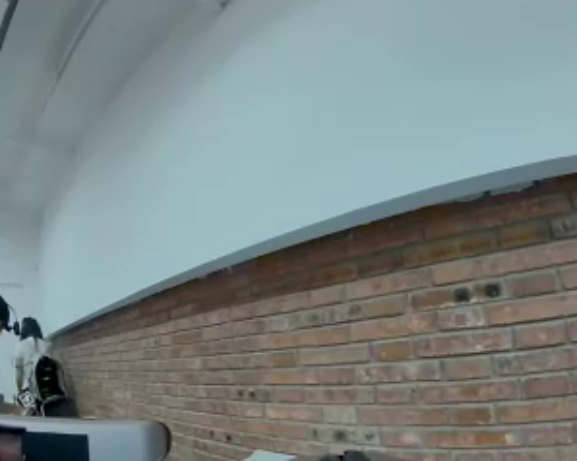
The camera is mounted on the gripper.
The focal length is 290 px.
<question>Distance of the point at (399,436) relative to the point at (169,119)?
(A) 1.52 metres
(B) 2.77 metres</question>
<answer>A</answer>
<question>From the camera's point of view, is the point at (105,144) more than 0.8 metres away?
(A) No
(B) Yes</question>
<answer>B</answer>
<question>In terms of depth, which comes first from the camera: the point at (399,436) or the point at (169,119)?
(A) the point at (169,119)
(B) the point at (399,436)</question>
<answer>B</answer>
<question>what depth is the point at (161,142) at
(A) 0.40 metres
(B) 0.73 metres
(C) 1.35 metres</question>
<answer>C</answer>
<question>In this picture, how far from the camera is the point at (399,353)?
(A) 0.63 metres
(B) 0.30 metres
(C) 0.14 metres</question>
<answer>A</answer>
